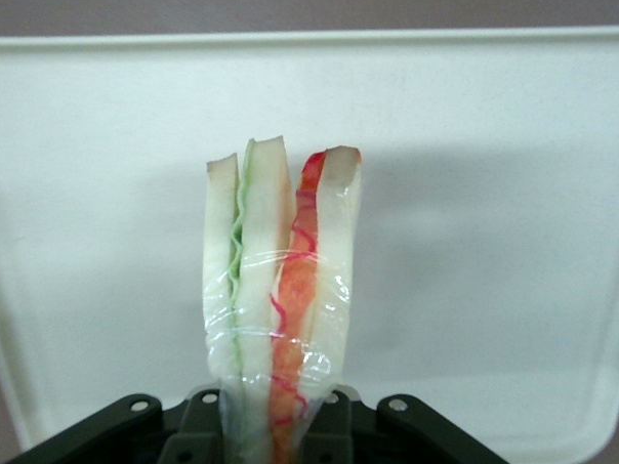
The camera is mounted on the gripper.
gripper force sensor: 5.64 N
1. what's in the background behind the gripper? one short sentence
There's a white tray with rounded corners on a brownish-grey surface.
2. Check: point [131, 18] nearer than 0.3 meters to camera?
yes
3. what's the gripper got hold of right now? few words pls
a plastic-wrapped sandwich
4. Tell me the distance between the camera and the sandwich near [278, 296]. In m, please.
0.116
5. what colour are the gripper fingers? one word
Black
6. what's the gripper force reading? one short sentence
The gripper force sensor reads 5.64 N.
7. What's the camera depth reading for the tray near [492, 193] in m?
0.218
